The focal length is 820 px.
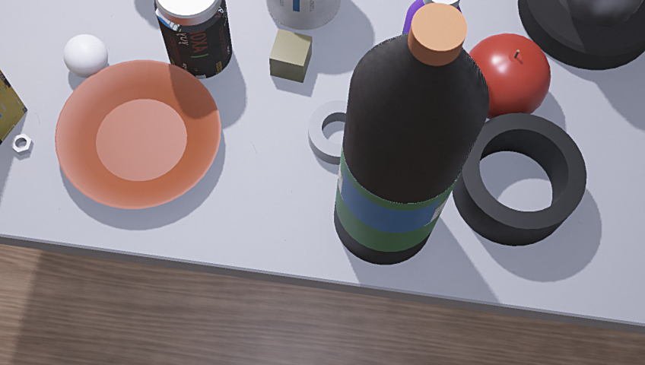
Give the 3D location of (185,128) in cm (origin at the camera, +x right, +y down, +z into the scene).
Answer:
(-12.5, -4.9, 75.0)

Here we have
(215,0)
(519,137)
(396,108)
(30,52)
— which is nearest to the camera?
(396,108)

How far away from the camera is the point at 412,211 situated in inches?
22.96

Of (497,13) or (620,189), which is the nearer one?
(620,189)

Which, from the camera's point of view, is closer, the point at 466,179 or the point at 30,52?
the point at 466,179

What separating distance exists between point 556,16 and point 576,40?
30 millimetres

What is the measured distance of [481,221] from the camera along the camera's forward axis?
700 millimetres

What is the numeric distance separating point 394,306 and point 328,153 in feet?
2.121

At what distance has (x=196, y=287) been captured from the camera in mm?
1326

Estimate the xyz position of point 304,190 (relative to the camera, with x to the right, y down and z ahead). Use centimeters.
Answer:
(-1.6, 0.7, 73.6)

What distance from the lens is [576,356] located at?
1303mm

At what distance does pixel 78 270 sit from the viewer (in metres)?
1.332

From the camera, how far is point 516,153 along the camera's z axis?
755 mm

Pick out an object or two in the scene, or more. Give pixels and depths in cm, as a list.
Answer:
- plate [138, 134]: 74.7 cm
- nut [18, 141]: 74.1 cm

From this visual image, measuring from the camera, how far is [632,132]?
0.766 m

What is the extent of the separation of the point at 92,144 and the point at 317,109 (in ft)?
0.674

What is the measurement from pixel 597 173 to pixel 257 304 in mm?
702

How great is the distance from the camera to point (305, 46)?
75.3cm
